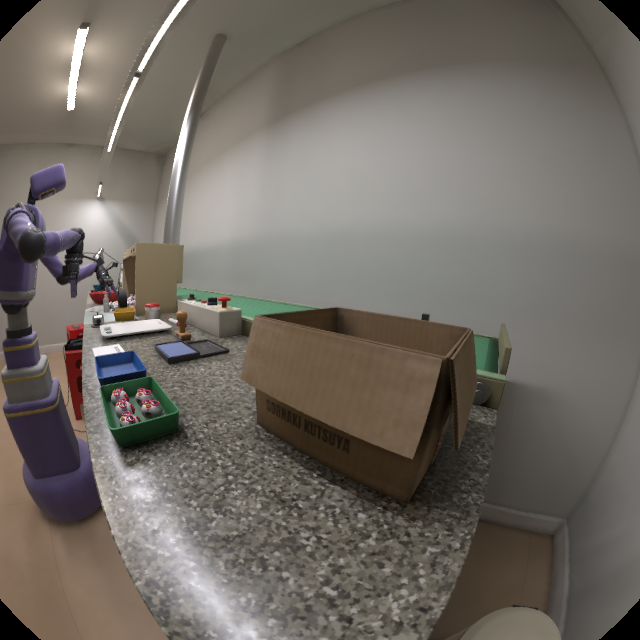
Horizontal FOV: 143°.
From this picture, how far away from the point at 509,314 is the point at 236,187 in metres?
1.72

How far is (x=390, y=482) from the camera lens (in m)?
0.17

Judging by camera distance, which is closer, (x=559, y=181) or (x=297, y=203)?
(x=559, y=181)

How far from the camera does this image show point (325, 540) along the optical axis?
0.434 ft

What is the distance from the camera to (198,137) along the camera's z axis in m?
1.97

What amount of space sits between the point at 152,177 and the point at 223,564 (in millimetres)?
4057

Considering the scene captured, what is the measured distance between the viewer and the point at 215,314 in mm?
650

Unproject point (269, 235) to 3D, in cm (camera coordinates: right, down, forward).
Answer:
(-28.0, -46.9, 135.1)

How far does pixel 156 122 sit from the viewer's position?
1852 mm

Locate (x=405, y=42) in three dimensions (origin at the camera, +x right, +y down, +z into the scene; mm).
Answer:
(422, -1370, 668)

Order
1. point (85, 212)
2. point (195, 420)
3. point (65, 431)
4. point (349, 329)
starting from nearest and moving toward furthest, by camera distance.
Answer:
point (195, 420) < point (349, 329) < point (65, 431) < point (85, 212)

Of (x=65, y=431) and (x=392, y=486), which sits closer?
(x=392, y=486)

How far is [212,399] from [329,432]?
19.9 centimetres

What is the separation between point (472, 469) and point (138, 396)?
0.39 metres

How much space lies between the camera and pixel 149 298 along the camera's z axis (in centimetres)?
89.7

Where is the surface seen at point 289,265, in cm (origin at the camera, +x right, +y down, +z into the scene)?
(-15.5, -27.6, 127.2)

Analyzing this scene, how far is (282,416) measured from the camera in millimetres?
247

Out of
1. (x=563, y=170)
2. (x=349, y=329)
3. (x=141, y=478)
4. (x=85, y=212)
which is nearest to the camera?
(x=141, y=478)

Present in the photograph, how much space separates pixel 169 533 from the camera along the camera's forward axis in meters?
0.11

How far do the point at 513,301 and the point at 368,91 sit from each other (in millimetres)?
1118

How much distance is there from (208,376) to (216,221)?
1671 millimetres

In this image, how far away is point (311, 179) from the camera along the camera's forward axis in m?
1.13

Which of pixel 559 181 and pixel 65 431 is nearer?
pixel 559 181
